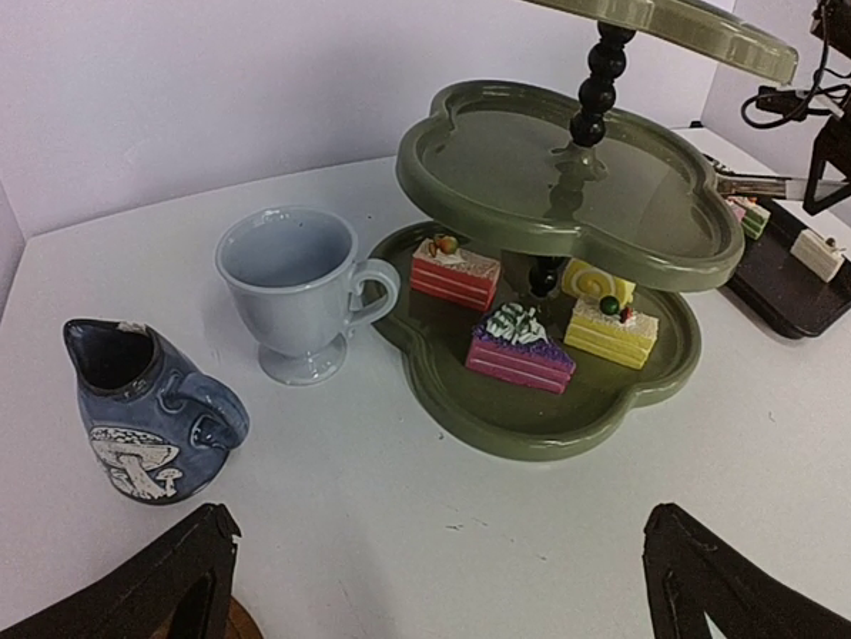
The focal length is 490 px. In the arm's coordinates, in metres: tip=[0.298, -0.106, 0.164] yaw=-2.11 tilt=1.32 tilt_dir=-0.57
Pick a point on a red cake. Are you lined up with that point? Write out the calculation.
Red cake: at (456, 271)
Where the gripper would land if it went straight down: below the image
Error right in the image: about 0.022 m
Error up in the image: about 0.251 m
Image right, in the arm's axes = (cos(yaw), sin(yaw)) = (cos(-2.11), sin(-2.11)) = (-0.513, -0.858)
Image up, in the arm's axes = (-sin(yaw), cos(yaw)) = (0.858, -0.513)
Move = error right * image right + error up * image up = 0.022 * (-0.513, -0.858) + 0.251 * (0.858, -0.513) = (0.204, -0.148) m
Goal = tip + move = (0.298, -0.106) + (0.204, -0.148) = (0.502, -0.254) m
Distance to move = sqrt(0.204^2 + (-0.148)^2) = 0.252 m
Lined up (within 0.02 m)? 0.252 >= 0.02, so no
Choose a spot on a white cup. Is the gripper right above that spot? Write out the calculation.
White cup: at (292, 290)
Where the gripper would land if it went straight down: below the image
Error right in the image: about -0.073 m
Error up in the image: about 0.155 m
Image right, in the arm's axes = (cos(yaw), sin(yaw)) = (cos(-2.11), sin(-2.11)) = (-0.513, -0.858)
Image up, in the arm's axes = (-sin(yaw), cos(yaw)) = (0.858, -0.513)
Move = error right * image right + error up * image up = -0.073 * (-0.513, -0.858) + 0.155 * (0.858, -0.513) = (0.170, -0.017) m
Goal = tip + move = (0.298, -0.106) + (0.170, -0.017) = (0.468, -0.123) m
Distance to move = sqrt(0.170^2 + (-0.017)^2) = 0.171 m
Lined up (within 0.02 m)? 0.171 >= 0.02, so no
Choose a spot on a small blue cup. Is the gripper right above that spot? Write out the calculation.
Small blue cup: at (143, 411)
Where the gripper would land if it went straight down: below the image
Error right in the image: about -0.142 m
Error up in the image: about 0.083 m
Image right, in the arm's axes = (cos(yaw), sin(yaw)) = (cos(-2.11), sin(-2.11)) = (-0.513, -0.858)
Image up, in the arm's axes = (-sin(yaw), cos(yaw)) = (0.858, -0.513)
Move = error right * image right + error up * image up = -0.142 * (-0.513, -0.858) + 0.083 * (0.858, -0.513) = (0.144, 0.079) m
Goal = tip + move = (0.298, -0.106) + (0.144, 0.079) = (0.442, -0.027) m
Distance to move = sqrt(0.144^2 + 0.079^2) = 0.164 m
Lined up (within 0.02 m)? 0.164 >= 0.02, so no
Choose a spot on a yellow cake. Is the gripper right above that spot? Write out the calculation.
Yellow cake: at (610, 328)
Where the gripper would land if it went straight down: below the image
Error right in the image: about 0.134 m
Error up in the image: about 0.204 m
Image right, in the arm's axes = (cos(yaw), sin(yaw)) = (cos(-2.11), sin(-2.11)) = (-0.513, -0.858)
Image up, in the arm's axes = (-sin(yaw), cos(yaw)) = (0.858, -0.513)
Move = error right * image right + error up * image up = 0.134 * (-0.513, -0.858) + 0.204 * (0.858, -0.513) = (0.106, -0.220) m
Goal = tip + move = (0.298, -0.106) + (0.106, -0.220) = (0.404, -0.326) m
Distance to move = sqrt(0.106^2 + (-0.220)^2) = 0.244 m
Lined up (within 0.02 m)? 0.244 >= 0.02, so no
